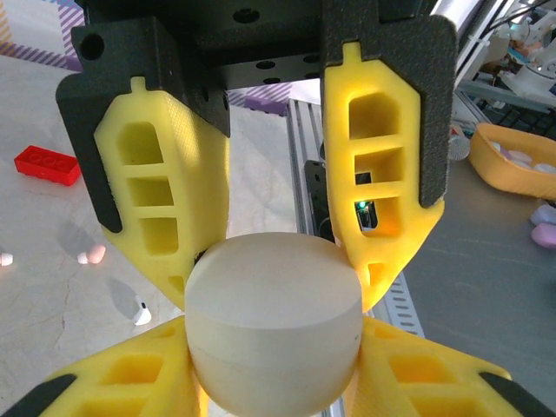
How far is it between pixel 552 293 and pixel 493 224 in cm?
13.4

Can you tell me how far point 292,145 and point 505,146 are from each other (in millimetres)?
497

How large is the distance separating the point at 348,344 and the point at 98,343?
0.31 meters

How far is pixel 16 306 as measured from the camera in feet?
1.01

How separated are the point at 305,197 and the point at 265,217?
0.08 m

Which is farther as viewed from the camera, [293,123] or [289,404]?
[293,123]

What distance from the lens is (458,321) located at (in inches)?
16.82

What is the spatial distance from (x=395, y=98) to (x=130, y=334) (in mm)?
323

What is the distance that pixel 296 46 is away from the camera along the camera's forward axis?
10.3 cm

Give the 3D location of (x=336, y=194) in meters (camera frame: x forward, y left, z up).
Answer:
(0.078, -0.014, 0.004)

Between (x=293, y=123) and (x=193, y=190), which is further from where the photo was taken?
(x=293, y=123)

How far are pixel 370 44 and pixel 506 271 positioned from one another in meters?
0.57

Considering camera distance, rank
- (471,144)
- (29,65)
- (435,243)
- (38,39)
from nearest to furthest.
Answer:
(435,243)
(29,65)
(38,39)
(471,144)

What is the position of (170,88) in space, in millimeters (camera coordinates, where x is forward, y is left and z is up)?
(77, 23, 28)

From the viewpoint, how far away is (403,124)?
72 millimetres

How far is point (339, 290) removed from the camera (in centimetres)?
7.1

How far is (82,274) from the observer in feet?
1.13

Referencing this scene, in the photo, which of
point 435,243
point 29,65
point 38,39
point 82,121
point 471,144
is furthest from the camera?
point 471,144

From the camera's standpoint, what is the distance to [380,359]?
0.07m

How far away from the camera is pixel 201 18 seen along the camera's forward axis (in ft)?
0.27

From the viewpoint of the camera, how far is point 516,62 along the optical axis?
3.907 ft

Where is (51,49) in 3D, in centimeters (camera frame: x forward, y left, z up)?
(63.7, 41.8, 30.3)
